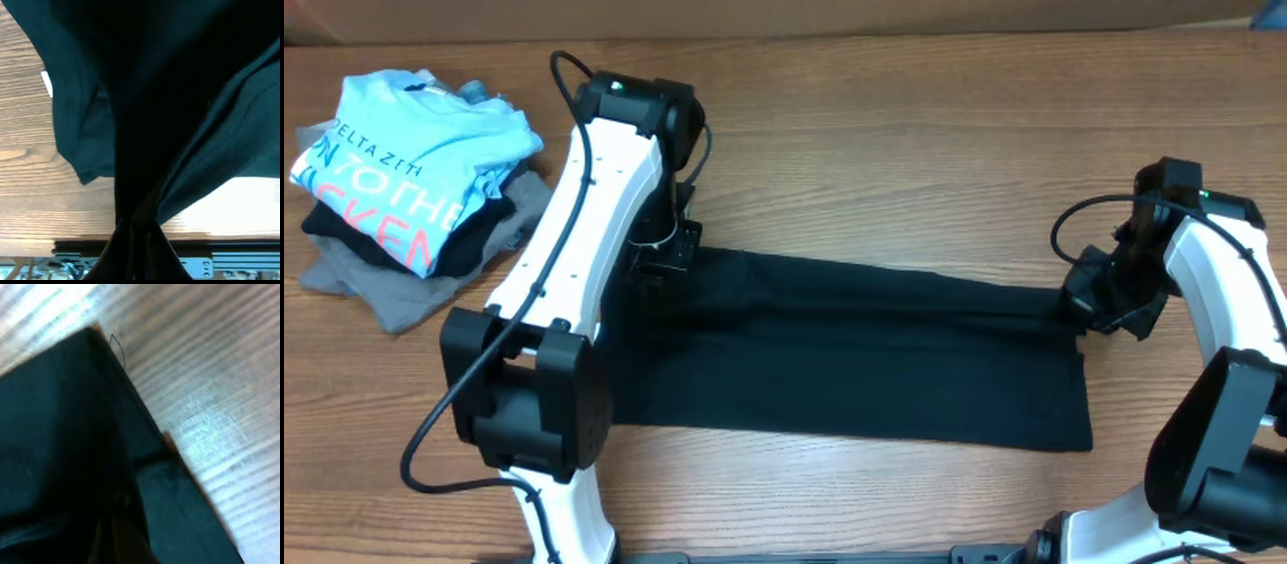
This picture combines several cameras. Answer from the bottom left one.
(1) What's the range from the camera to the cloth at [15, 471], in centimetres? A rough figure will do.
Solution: 15 centimetres.
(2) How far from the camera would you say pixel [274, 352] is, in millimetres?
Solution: The depth is 134 millimetres.
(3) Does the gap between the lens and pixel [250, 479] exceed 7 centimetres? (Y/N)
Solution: Y.
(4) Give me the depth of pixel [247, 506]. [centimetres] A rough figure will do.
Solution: About 19 centimetres from the camera.
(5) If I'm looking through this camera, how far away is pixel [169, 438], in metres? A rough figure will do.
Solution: 0.16 metres, roughly.
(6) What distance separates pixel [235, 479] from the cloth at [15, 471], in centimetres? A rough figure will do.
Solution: ~14 centimetres
